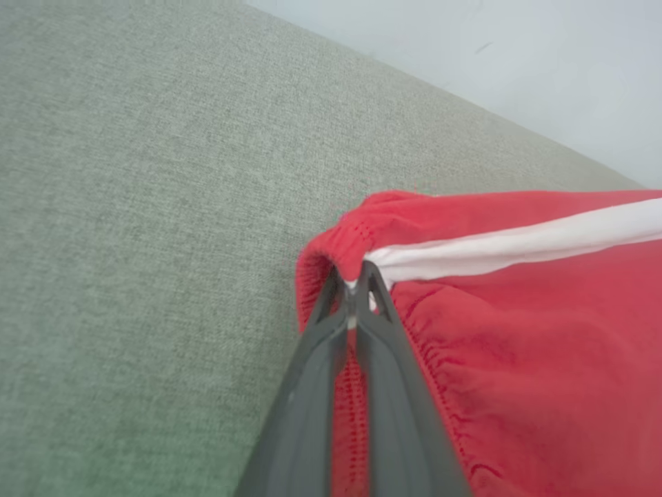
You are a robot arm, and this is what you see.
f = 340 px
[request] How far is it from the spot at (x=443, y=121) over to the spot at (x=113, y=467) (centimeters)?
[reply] 27.0 cm.
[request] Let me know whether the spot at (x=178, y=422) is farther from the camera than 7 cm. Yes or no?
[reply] Yes.
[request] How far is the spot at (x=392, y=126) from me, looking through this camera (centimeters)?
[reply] 21.9 cm.
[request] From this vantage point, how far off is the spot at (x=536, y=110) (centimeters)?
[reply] 46.2 cm.
